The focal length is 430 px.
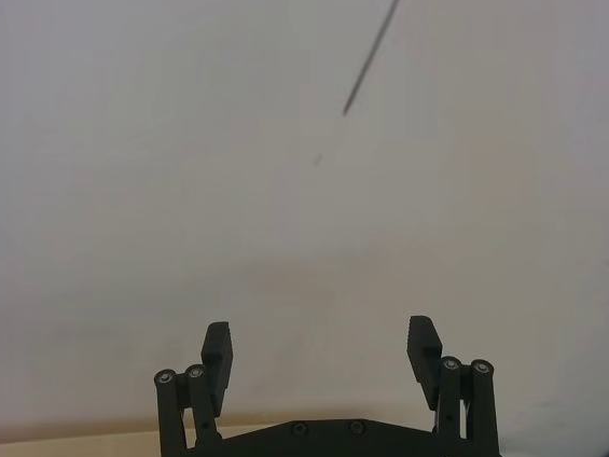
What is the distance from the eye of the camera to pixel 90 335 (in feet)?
0.757

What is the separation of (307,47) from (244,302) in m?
0.138

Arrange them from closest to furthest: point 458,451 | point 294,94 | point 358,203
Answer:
point 458,451 → point 294,94 → point 358,203

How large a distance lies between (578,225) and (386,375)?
16.0cm

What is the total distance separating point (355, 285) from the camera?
244mm

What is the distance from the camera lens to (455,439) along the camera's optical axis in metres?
0.107

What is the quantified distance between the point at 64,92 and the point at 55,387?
7.48 inches

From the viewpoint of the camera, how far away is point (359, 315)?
0.857 ft

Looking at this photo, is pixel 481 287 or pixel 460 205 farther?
pixel 481 287

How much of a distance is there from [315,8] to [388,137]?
6.2cm

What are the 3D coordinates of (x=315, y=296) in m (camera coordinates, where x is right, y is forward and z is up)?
(0.006, 0.244, -0.039)

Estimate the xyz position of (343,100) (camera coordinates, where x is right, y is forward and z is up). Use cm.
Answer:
(1.6, 17.4, 5.2)

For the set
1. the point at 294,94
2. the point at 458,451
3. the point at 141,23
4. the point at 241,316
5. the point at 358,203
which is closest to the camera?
the point at 458,451

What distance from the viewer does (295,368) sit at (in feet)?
0.929

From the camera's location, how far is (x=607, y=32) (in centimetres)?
17.4

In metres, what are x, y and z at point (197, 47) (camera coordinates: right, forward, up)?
(-0.038, 0.150, 0.064)

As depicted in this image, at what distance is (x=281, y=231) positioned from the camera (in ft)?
0.690

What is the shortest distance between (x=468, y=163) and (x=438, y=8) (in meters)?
0.073

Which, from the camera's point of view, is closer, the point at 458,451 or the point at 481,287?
the point at 458,451

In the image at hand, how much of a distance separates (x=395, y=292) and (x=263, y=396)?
124mm

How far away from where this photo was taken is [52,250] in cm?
19.2

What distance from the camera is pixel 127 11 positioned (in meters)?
0.141

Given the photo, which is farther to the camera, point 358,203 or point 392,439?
point 358,203
